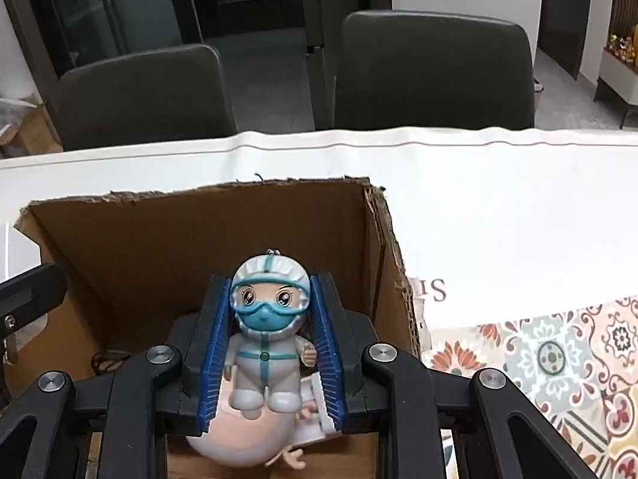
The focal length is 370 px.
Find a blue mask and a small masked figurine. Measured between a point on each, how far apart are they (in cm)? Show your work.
Blue mask: pixel (265, 316), depth ≈ 10.2 cm
Small masked figurine: pixel (271, 286), depth ≈ 10.7 cm
Difference in the image plane ≈ 0.8 cm
Depth difference = 10.7 - 10.2 = 0.5 cm
Total distance = sqrt(difference in the image plane^2 + depth difference^2) = sqrt(0.8^2 + 0.5^2) = 0.9 cm
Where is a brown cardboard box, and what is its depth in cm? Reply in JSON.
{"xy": [139, 259], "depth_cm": 23.8}
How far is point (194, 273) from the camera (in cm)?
24.4
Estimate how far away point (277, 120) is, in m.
1.91
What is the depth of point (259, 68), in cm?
245.1
